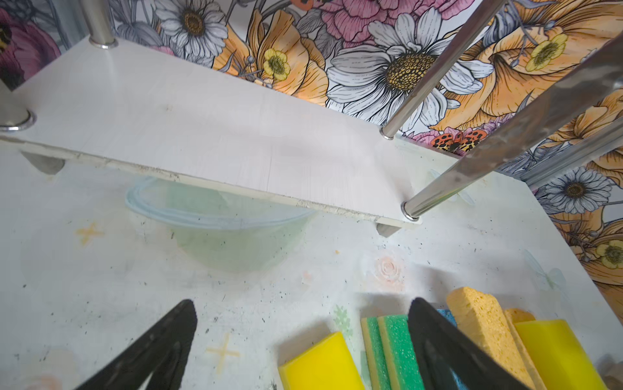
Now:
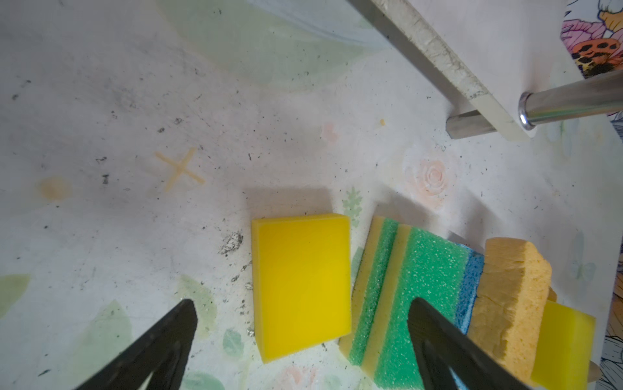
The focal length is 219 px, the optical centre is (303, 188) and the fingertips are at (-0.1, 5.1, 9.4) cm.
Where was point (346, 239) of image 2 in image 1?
[345, 349]
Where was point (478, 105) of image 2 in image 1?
[381, 222]
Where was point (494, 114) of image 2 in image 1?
[392, 223]
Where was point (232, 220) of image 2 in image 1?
[265, 375]
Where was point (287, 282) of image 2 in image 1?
out of view
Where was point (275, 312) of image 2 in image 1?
out of view
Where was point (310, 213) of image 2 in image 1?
[315, 341]
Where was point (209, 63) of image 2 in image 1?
[225, 273]
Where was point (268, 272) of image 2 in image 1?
out of view
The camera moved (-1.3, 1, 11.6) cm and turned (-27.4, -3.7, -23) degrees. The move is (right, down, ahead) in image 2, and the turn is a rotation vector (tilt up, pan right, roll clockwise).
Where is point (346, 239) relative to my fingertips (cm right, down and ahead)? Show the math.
Same point in image 1: (345, 349)
Lens distortion: small, but non-square pixels can throw off triangulation
Estimated depth ≈ 16.9 cm
Right of the camera ≈ 3.3 cm
Down from the camera ≈ 3.7 cm
From the fingertips = (right, down, depth) - fingertips = (3.3, 3.7, 16.9) - (-0.1, 5.1, 9.4) = (3.4, -1.4, 7.5) cm
Is that point where the fingertips would close? no
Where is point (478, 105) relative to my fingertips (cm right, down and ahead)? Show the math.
Same point in image 1: (381, 222)
Lens distortion: small
Without the rotation = (381, 222) rotated by (27.4, 3.7, 23) degrees = (399, 150)
Parallax in x = 399 - 478 = -79 px
Pixels from centre = 399 - 303 = 96 px
Depth = (focal length · move right - pixels from centre · move ahead) / parallax = (219 · (-1.3) - 96 · 11.6) / (-79) = (-284.7 - 1113.6) / (-79) = -1398.3 / (-79) = 17.7 cm
Right of the camera ≈ 14.2 cm
Down from the camera ≈ -6.2 cm
From the fingertips = (right, down, depth) - fingertips = (14.2, -6.2, 17.7) - (-0.1, 5.1, 9.4) = (14.3, -11.3, 8.3) cm
Is that point where the fingertips would close? no
